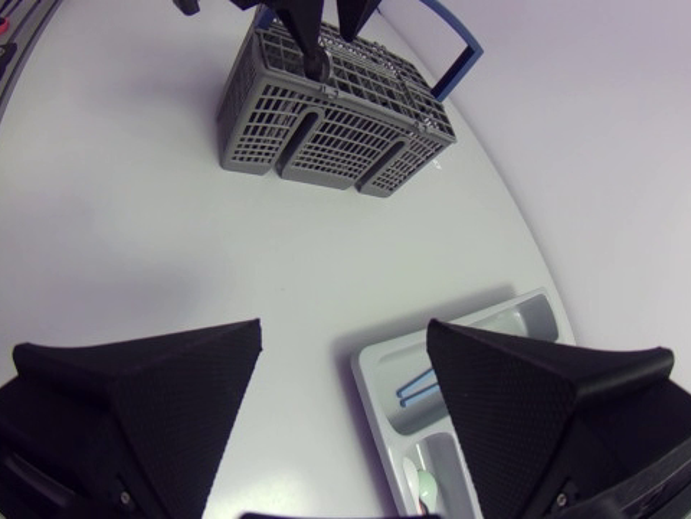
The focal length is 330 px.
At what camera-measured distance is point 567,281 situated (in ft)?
1.993

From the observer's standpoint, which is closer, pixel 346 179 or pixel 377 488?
pixel 377 488

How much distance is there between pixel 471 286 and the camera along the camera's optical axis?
427 mm

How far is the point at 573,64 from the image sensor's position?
48.9 centimetres

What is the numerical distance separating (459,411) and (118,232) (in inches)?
9.93

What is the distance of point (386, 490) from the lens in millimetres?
235

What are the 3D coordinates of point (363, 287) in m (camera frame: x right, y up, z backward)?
(0.018, -0.028, -0.321)

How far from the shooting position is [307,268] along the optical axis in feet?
0.970

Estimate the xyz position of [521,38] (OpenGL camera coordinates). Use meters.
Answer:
(0.422, 0.521, -0.563)

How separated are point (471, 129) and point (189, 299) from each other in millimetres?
757

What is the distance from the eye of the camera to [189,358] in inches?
2.55

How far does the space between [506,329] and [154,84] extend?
1.820 feet

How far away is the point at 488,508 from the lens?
0.064m

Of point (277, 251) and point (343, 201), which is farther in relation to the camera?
point (343, 201)

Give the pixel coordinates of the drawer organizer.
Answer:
(376, 378)

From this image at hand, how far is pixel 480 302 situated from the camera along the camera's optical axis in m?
0.423

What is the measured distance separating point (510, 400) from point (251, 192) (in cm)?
28.2

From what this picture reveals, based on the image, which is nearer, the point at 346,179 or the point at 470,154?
the point at 346,179
